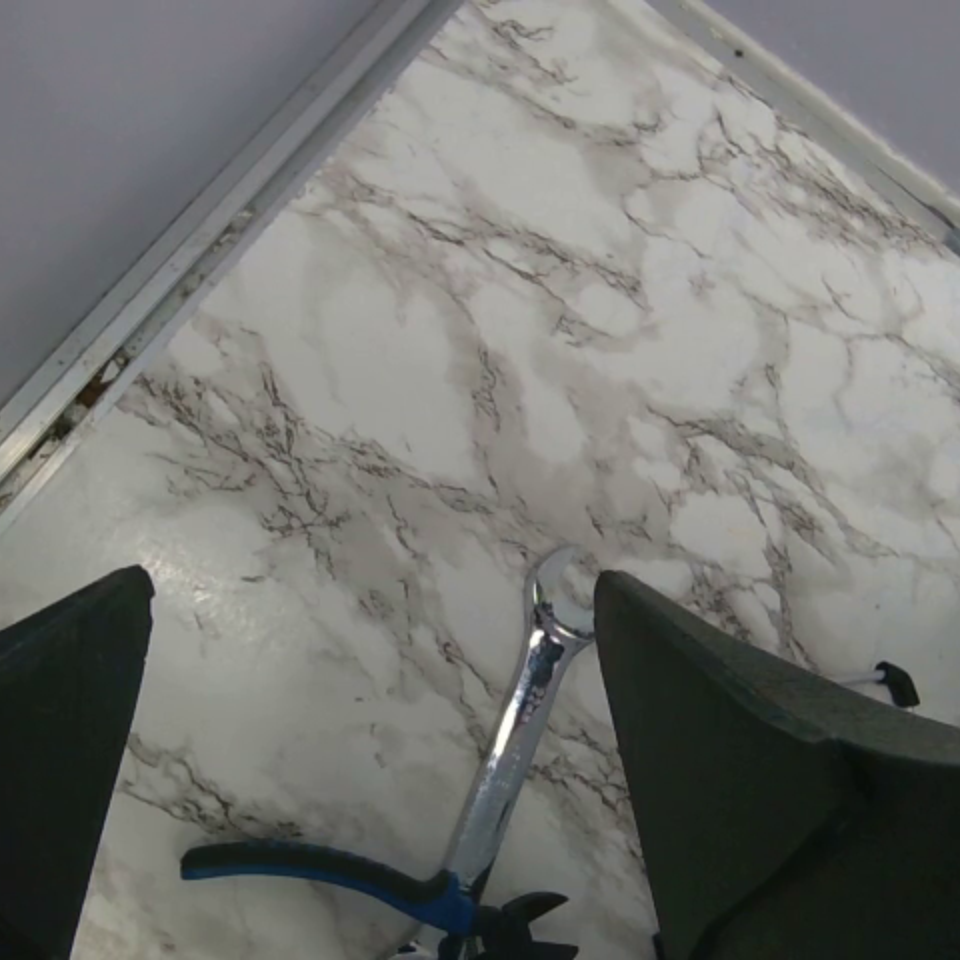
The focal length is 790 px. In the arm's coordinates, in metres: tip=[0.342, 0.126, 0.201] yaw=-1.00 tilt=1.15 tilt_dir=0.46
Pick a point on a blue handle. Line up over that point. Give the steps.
Blue handle: pixel (433, 901)
Going straight down, the gripper lands at: (272, 649)
Offset right in the image: about 0.065 m
Offset up in the image: about -0.097 m
Image right, in the arm's axes = (cos(yaw), sin(yaw)) = (cos(-1.00), sin(-1.00)) = (0.540, -0.841)
Image up, in the arm's axes = (-sin(yaw), cos(yaw)) = (0.841, 0.540)
Move = offset right * image right + offset up * image up = 0.065 * (0.540, -0.841) + (-0.097) * (0.841, 0.540) = (-0.046, -0.107) m
New position = tip + move = (0.342, 0.126) + (-0.046, -0.107) = (0.296, 0.019) m
Length of the move = sqrt((-0.046)^2 + (-0.107)^2) = 0.116 m
Lined up already (within 0.02 m)? 0.116 >= 0.02, so no
